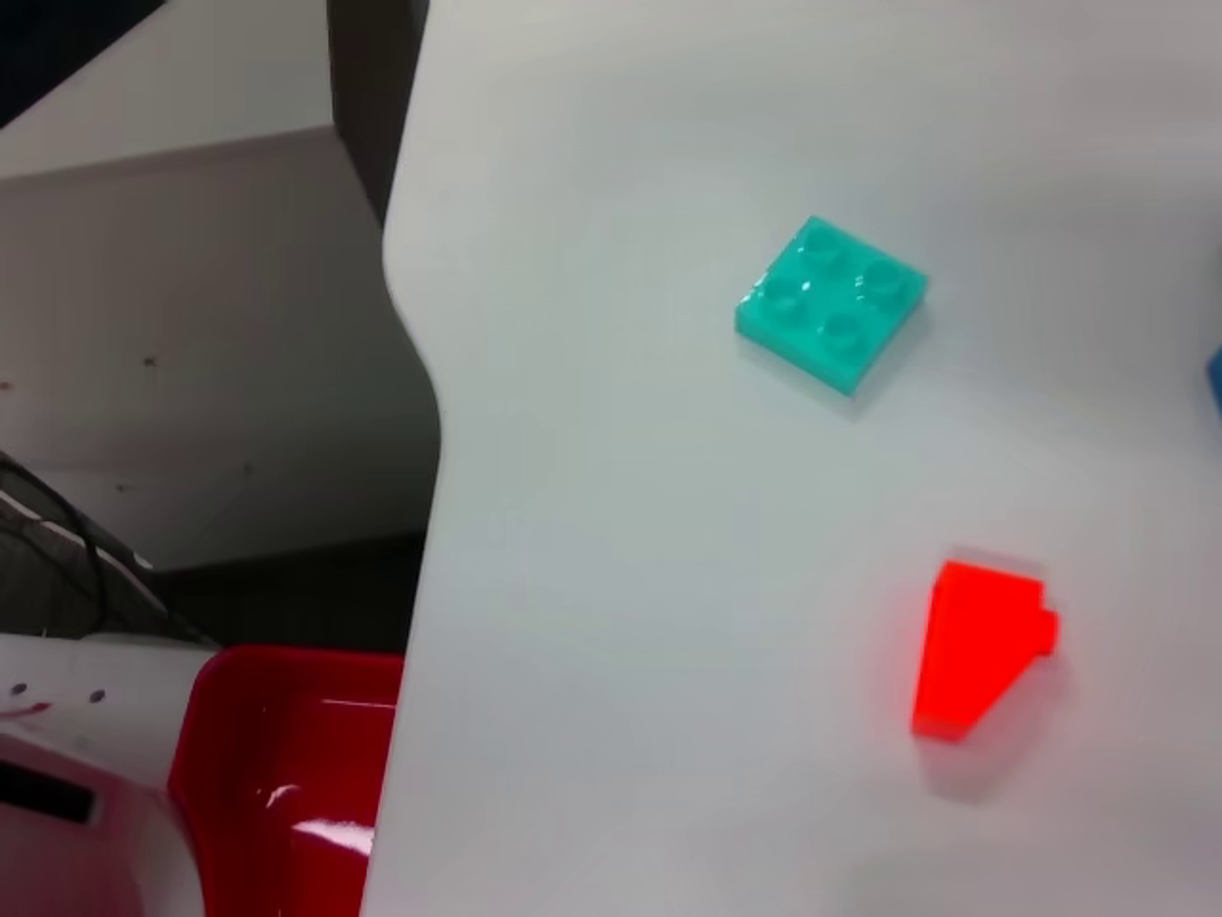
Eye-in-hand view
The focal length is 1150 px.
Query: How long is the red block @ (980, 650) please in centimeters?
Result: 3.0
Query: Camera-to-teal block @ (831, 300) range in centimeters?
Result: 25.5
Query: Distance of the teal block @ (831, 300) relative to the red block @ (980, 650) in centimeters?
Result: 8.3
